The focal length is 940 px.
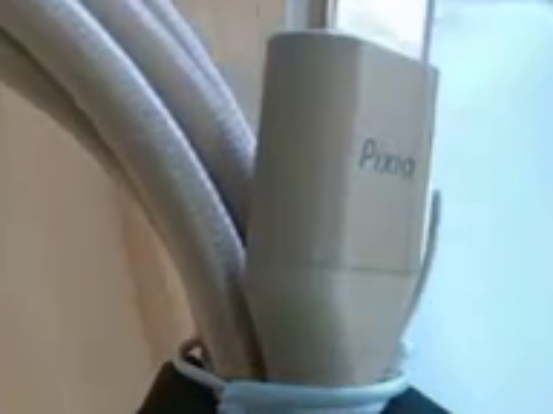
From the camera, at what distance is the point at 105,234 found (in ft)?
0.930

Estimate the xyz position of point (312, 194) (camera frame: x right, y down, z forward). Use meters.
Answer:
(0.003, -0.001, 0.086)

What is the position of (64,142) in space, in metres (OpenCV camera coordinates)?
(-0.064, -0.019, 0.280)

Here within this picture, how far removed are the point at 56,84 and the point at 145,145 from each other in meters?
0.011

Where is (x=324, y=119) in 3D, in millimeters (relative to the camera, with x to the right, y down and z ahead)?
(4, -8, 87)

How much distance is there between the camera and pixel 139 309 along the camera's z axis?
0.942 feet

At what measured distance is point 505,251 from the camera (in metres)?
0.364

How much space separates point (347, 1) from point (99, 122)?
2.6 centimetres

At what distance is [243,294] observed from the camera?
9.2cm

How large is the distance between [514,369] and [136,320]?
0.162m

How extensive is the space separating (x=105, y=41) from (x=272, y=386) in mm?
37

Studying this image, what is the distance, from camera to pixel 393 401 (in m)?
0.097

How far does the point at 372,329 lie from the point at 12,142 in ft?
0.654

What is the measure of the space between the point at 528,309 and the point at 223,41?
0.152 metres

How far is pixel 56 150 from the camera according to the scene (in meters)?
0.276

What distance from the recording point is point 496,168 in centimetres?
36.0

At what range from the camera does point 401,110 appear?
9.2 cm

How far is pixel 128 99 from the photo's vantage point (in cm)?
9.1
